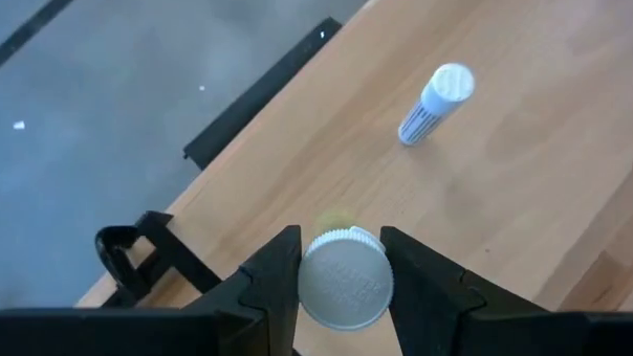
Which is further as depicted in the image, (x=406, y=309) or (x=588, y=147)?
(x=588, y=147)

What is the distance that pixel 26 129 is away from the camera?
1.270 meters

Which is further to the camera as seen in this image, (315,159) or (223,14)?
(223,14)

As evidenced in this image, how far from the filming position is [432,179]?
0.212 meters

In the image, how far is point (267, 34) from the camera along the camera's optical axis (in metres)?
1.295

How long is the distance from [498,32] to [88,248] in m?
1.380

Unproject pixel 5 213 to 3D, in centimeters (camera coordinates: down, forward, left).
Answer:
(12.8, 121.8, 113.2)

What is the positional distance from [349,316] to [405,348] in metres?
0.016

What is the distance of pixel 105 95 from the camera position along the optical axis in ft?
4.189

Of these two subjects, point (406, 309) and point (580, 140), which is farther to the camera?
point (580, 140)

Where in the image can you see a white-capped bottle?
(345, 286)

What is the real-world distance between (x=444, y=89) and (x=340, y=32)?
0.371 ft

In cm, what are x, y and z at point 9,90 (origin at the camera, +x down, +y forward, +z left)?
(-33.7, 129.8, 118.3)

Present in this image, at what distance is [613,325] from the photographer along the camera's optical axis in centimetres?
3.6

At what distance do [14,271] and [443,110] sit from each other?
5.142ft

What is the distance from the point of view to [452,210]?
20.9 cm

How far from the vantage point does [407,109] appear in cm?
22.1

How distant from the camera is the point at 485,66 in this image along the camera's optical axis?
8.82 inches
